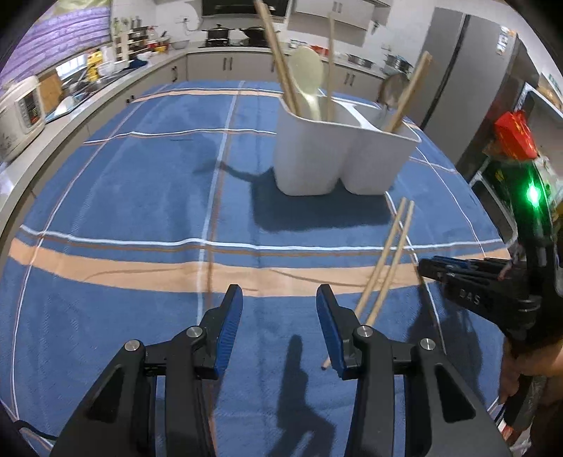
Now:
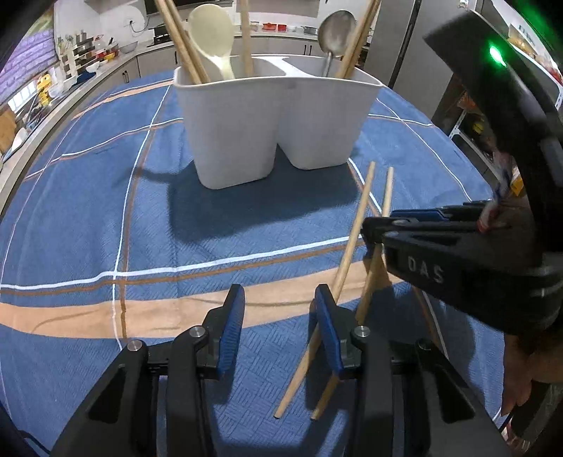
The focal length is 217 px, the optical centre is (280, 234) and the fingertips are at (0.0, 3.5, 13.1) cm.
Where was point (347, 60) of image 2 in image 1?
[398, 115]
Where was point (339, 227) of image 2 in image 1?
[376, 239]
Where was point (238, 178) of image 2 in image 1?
[309, 191]
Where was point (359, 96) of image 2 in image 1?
[404, 149]
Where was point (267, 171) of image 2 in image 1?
[329, 190]
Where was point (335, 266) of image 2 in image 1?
[372, 265]
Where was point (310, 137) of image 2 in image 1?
[364, 173]
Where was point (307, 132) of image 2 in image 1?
[362, 168]
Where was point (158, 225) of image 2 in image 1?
[241, 211]
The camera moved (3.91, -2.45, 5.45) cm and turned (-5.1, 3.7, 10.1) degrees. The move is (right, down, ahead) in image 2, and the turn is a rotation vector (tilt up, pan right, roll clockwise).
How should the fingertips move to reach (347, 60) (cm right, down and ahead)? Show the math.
In image 1: (398, 115)
Lens distortion: too large to triangulate
Estimated depth ≈ 14.0 cm
Right of the camera ≈ 6.0 cm
Down from the camera ≈ -15.6 cm
From the fingertips = (right, down, depth) - fingertips = (6.0, -15.6, 14.0) - (0.0, 3.5, 13.1) = (6.0, -19.1, 0.9) cm
Between the fingers? no
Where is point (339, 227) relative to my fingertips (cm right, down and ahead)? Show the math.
In image 1: (376, 239)
Lens distortion: small
Corrected for the turn = (376, 239) rotated by (5.1, -3.7, -10.1) degrees = (358, 205)
Shift in y = 205 - 227 = -22 px
Pixels from centre = 205 - 234 = -29 px
Depth = (focal length · move down - pixels from centre · move ahead) / shift = (217 · (-2.45) - (-29) · 5.45) / (-22) = (-531.65 - (-158.05)) / (-22) = -373.6 / (-22) = 17.0 cm
Right of the camera = (x - centre x) · depth / focal length = (339 - 280) · 17.0 / 217 = 4.6 cm
Down from the camera = (y - centre y) · depth / focal length = (227 - 234) · 17.0 / 217 = -0.5 cm
From the fingertips = (right, down, depth) - fingertips = (4.6, -0.5, 17.0) - (0.0, 3.5, 13.1) = (4.6, -4.0, 3.9) cm
Between the fingers? no
